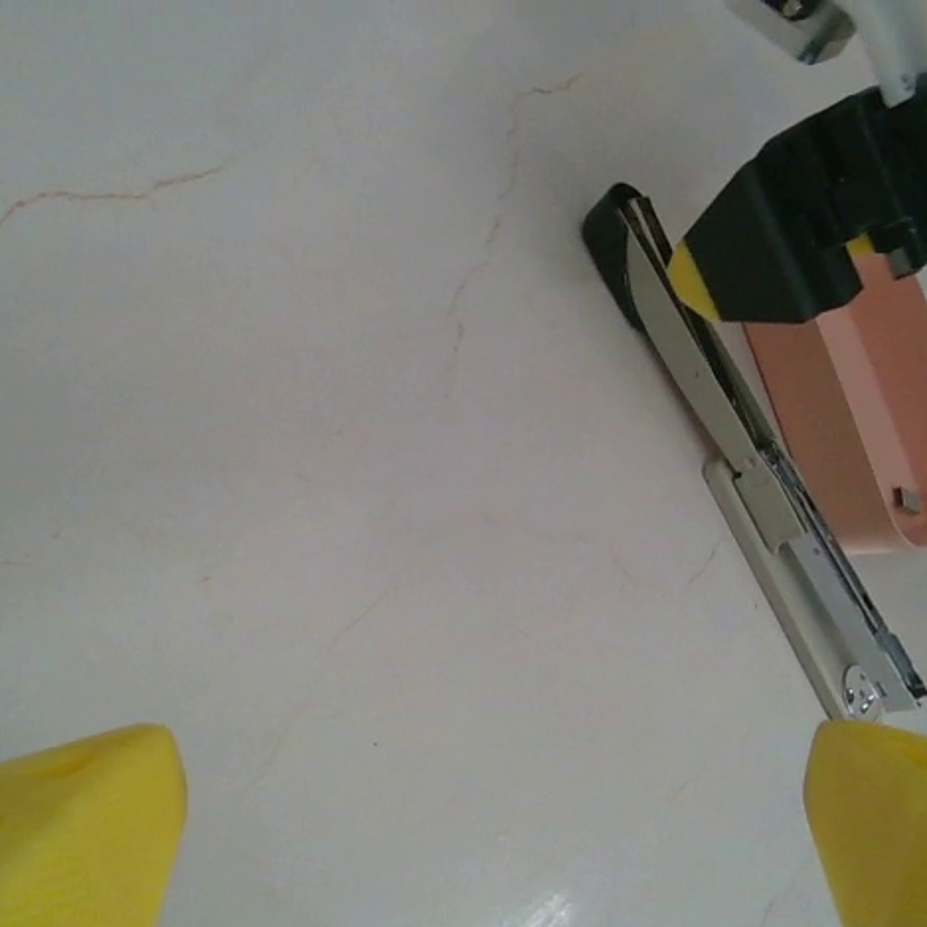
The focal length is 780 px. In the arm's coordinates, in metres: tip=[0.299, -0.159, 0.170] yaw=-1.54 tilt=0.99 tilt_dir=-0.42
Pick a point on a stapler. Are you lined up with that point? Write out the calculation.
Stapler: pixel (758, 477)
Spot straight below the gripper: (189, 786)
Error right in the picture: about 0.226 m
Error up in the picture: about 0.130 m
Picture right, in the arm's axes = (cos(yaw), sin(yaw)) = (cos(-1.54), sin(-1.54)) = (0.031, -1.000)
Picture up, in the arm's axes = (-sin(yaw), cos(yaw)) = (1.000, 0.031)
Move = error right * picture right + error up * picture up = 0.226 * (0.031, -1.000) + 0.130 * (1.000, 0.031) = (0.137, -0.222) m
Goal = tip + move = (0.299, -0.159) + (0.137, -0.222) = (0.436, -0.381) m
Distance to move = sqrt(0.137^2 + (-0.222)^2) = 0.261 m
Lined up (within 0.02 m)? 0.261 >= 0.02, so no
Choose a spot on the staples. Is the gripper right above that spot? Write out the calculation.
Staples: pixel (910, 501)
Spot straight below the gripper: (189, 786)
Error right in the picture: about 0.394 m
Error up in the picture: about 0.159 m
Picture right, in the arm's axes = (cos(yaw), sin(yaw)) = (cos(-1.54), sin(-1.54)) = (0.031, -1.000)
Picture up, in the arm's axes = (-sin(yaw), cos(yaw)) = (1.000, 0.031)
Move = error right * picture right + error up * picture up = 0.394 * (0.031, -1.000) + 0.159 * (1.000, 0.031) = (0.171, -0.389) m
Goal = tip + move = (0.299, -0.159) + (0.171, -0.389) = (0.470, -0.548) m
Distance to move = sqrt(0.171^2 + (-0.389)^2) = 0.425 m
Lined up (within 0.02 m)? 0.425 >= 0.02, so no
